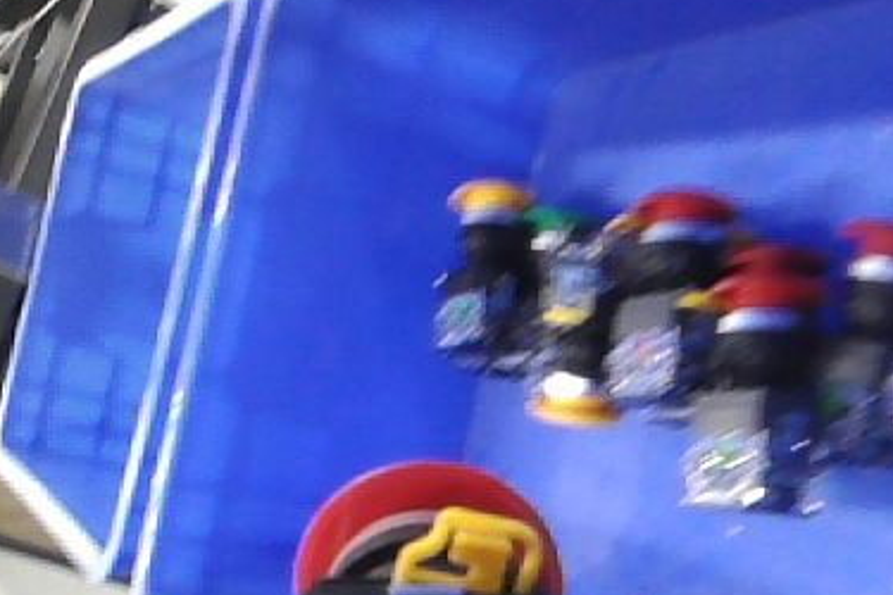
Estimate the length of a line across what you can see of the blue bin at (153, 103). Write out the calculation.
Real size ≈ 32.3 cm
Opposite edges: (56, 534), (172, 18)
Size in the image = √((172 − 56)² + (534 − 18)²) = 529 px
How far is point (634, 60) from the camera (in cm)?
55.2
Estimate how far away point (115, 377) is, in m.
0.99
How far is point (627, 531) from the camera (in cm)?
50.4
